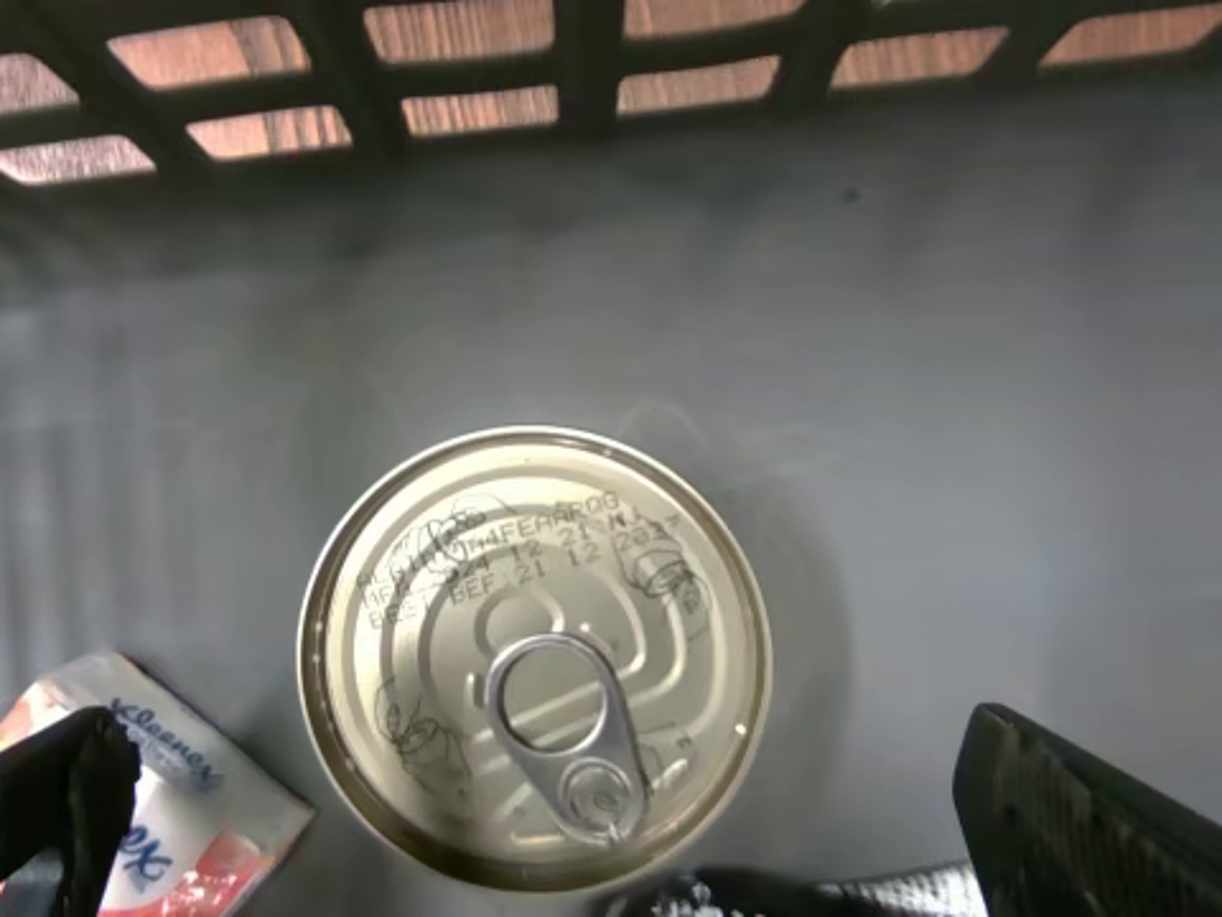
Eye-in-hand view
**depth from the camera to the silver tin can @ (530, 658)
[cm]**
13.5

